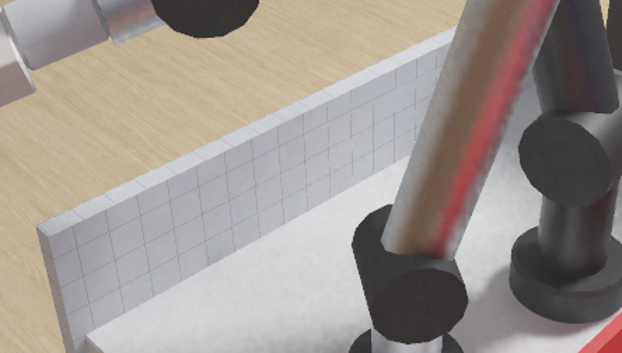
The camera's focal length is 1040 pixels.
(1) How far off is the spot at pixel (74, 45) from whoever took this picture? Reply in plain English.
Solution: The estimated depth of the spot at pixel (74, 45) from the camera is 62.9 cm.
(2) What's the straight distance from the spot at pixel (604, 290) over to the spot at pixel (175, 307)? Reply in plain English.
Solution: The distance separating the spot at pixel (604, 290) and the spot at pixel (175, 307) is roughly 35.5 cm.
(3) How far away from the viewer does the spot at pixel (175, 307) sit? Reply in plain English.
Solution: Along the camera's viewing axis, the spot at pixel (175, 307) is 88.2 cm out.
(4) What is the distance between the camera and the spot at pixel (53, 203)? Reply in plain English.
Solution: The spot at pixel (53, 203) sits 241.2 cm from the camera.
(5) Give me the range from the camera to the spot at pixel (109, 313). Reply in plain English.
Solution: The picture puts the spot at pixel (109, 313) at a depth of 86.7 cm.
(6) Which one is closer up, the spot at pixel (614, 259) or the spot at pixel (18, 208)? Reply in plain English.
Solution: Of the spot at pixel (614, 259) and the spot at pixel (18, 208), the camera is closer to the spot at pixel (614, 259).
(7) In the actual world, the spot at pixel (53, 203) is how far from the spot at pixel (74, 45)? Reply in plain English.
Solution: Straight-line distance, the spot at pixel (53, 203) to the spot at pixel (74, 45): 184.3 cm.
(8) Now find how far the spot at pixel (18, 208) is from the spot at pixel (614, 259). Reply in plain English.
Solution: Straight-line distance, the spot at pixel (614, 259) to the spot at pixel (18, 208): 180.1 cm.
